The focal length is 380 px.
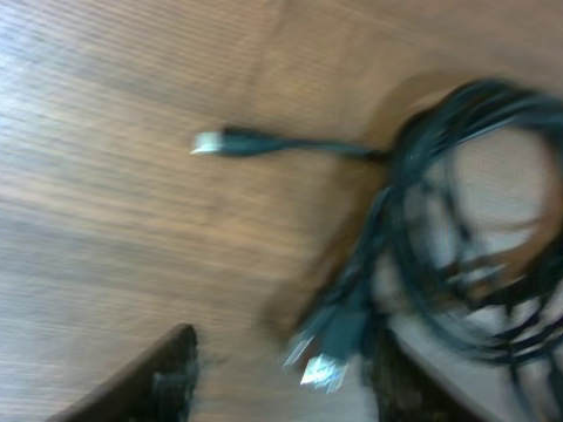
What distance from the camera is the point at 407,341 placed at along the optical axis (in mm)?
168

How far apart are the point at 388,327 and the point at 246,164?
9.4 centimetres

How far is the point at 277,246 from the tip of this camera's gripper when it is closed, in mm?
56

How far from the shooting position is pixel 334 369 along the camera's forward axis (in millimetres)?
153

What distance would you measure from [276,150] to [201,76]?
37mm

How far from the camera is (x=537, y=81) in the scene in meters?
0.162

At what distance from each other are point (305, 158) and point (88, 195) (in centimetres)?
7.7

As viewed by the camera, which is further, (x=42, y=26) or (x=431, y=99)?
(x=431, y=99)

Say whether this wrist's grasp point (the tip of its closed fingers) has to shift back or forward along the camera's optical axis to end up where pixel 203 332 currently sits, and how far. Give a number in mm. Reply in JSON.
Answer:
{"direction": "forward", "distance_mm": 51}

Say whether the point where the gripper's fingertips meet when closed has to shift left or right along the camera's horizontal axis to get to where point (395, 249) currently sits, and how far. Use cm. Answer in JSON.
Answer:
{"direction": "right", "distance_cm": 4.4}

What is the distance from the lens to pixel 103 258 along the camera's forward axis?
0.439 ft

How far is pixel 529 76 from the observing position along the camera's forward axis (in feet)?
0.528

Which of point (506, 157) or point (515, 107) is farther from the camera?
point (506, 157)

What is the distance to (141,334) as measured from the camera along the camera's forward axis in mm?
141

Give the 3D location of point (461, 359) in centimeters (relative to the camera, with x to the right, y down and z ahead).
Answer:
(8.5, 7.0, 17.7)

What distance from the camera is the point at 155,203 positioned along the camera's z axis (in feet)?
0.443

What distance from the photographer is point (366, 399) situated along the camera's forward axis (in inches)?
6.60

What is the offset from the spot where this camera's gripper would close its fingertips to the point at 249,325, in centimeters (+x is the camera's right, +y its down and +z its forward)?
(-1.4, 1.1, 5.5)

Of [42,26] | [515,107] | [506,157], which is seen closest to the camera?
[42,26]

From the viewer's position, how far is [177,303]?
142 mm

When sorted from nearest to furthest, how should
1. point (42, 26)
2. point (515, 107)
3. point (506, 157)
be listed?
point (42, 26) → point (515, 107) → point (506, 157)

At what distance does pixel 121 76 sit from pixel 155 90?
11 millimetres

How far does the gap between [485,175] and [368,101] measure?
63 millimetres

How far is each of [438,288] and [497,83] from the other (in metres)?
0.085

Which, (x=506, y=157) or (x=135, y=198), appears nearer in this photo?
(x=135, y=198)

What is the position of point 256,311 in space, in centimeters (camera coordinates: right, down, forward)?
(-1.0, 3.9, 14.9)

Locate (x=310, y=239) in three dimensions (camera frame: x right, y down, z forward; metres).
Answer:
(0.011, 0.011, 0.150)
